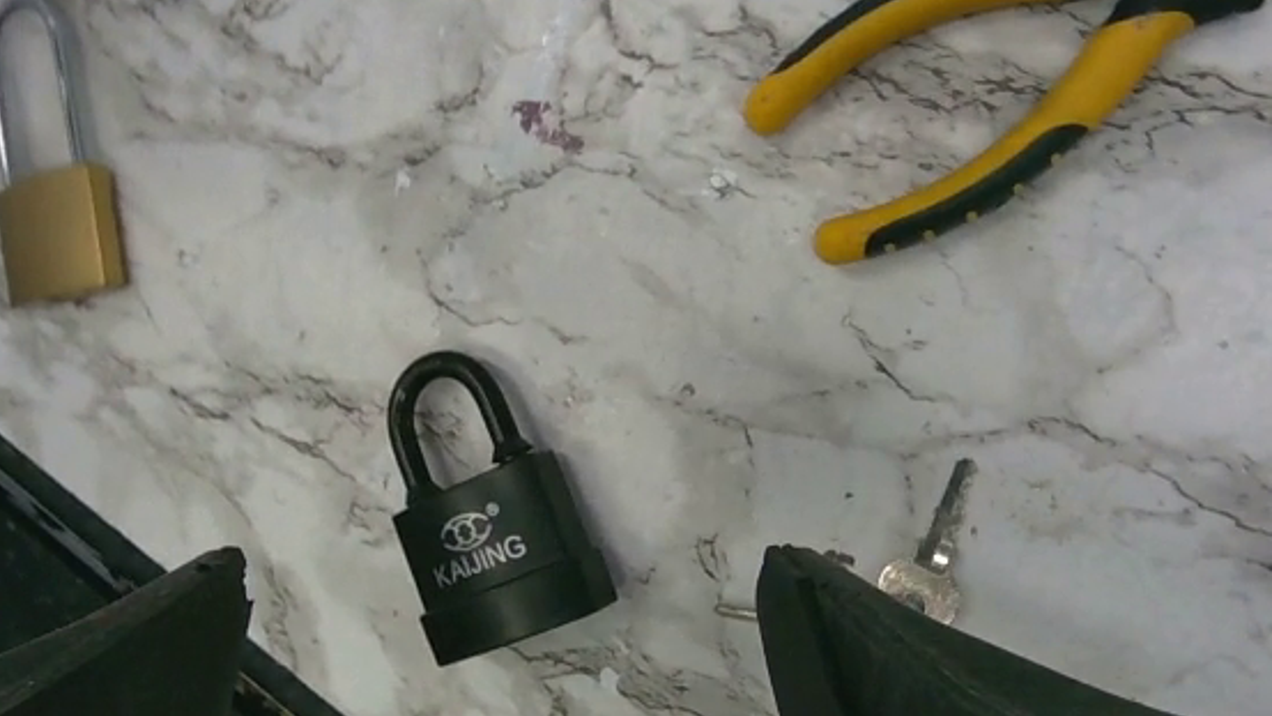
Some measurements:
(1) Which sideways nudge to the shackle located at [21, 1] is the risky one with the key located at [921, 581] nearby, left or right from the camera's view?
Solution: Right
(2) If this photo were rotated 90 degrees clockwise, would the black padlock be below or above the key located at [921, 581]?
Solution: Above
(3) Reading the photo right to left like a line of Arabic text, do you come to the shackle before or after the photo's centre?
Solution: After
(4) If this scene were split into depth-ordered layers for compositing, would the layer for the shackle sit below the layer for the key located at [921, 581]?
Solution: Yes
